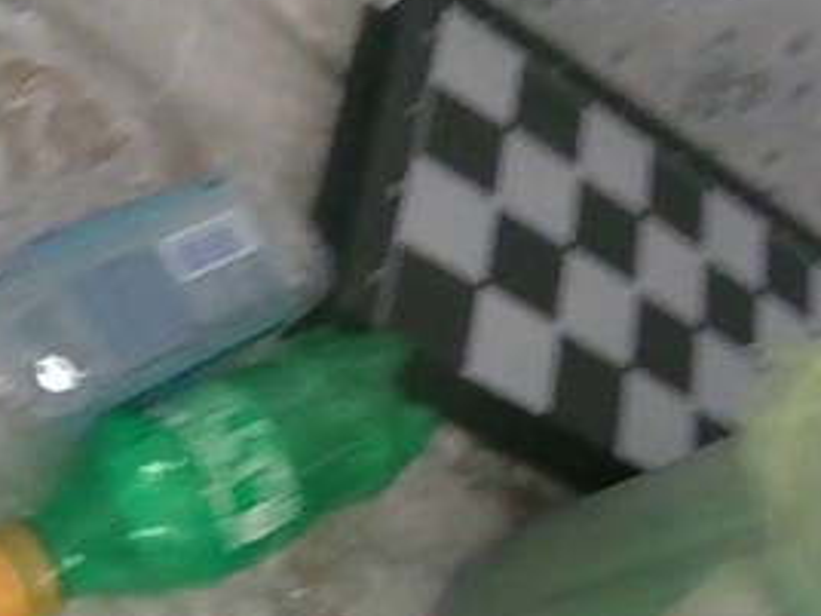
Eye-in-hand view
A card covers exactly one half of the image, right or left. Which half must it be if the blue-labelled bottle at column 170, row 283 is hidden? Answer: left
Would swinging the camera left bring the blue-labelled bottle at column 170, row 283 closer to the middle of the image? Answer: yes
